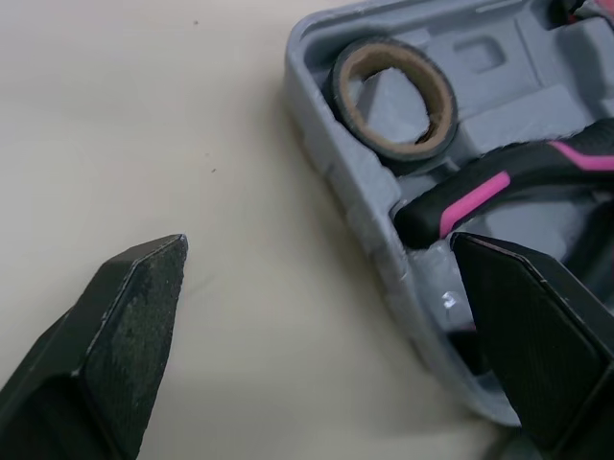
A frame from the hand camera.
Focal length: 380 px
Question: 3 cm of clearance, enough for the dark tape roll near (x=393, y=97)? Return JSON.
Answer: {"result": false}

